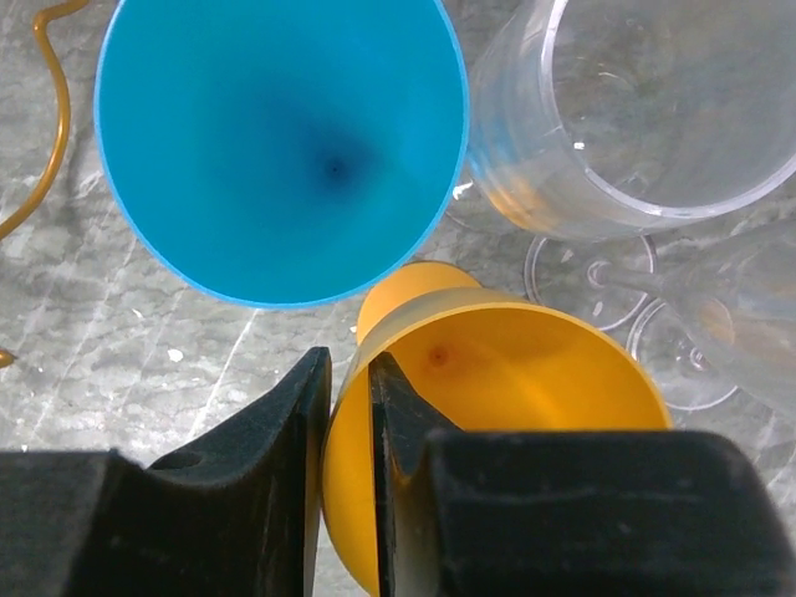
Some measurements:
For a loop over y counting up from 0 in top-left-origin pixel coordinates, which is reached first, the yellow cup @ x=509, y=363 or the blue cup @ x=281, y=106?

The blue cup.

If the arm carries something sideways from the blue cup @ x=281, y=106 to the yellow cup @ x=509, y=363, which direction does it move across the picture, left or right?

Right.

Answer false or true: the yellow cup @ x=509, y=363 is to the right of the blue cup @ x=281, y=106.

True.

